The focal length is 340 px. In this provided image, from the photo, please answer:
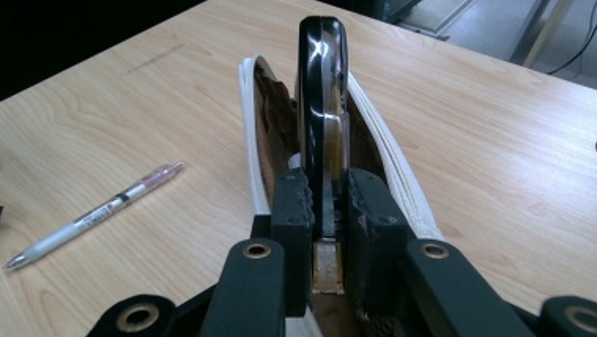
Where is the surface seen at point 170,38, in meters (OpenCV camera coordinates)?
(-0.172, -0.175, 0.463)

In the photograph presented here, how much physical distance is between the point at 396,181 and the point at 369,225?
0.070m

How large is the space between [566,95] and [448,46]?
0.448 feet

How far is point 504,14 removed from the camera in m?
1.759

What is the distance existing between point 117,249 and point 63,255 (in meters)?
0.041

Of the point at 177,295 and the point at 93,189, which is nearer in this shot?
the point at 177,295

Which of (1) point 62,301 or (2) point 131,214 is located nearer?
(1) point 62,301

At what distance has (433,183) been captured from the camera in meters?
0.285

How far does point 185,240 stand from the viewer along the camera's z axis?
26.0 centimetres

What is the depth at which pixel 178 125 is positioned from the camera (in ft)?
1.138

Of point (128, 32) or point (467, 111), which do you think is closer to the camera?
point (467, 111)

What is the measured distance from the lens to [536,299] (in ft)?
0.723

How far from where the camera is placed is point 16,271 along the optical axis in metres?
0.249

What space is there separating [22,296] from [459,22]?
6.481 ft

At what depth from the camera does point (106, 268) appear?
0.248m

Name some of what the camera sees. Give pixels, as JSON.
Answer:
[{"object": "open white case", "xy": [389, 172]}]

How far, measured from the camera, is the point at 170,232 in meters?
0.265

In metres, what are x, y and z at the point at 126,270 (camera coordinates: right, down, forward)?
(-0.125, 0.074, 0.247)
